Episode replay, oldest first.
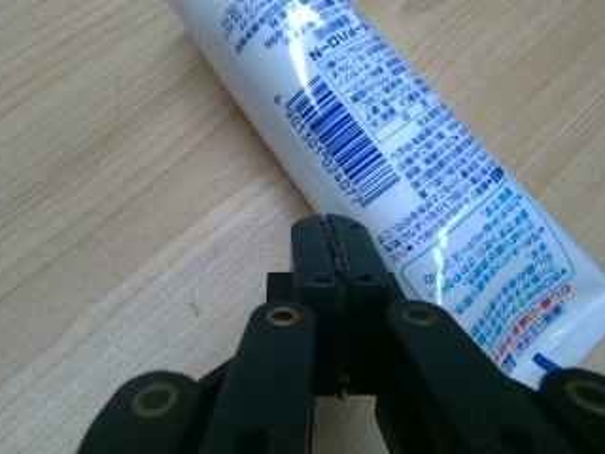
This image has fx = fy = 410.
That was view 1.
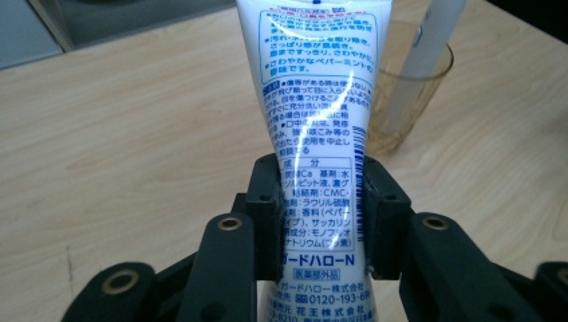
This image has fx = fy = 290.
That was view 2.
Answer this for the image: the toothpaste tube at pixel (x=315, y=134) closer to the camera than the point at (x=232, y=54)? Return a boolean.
true
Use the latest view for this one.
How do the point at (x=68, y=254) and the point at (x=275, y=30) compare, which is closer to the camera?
the point at (x=275, y=30)
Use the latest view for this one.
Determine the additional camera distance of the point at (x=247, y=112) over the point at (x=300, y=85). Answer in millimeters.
227 mm
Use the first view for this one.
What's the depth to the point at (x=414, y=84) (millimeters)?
110 mm
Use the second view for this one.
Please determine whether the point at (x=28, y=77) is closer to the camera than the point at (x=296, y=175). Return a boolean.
false
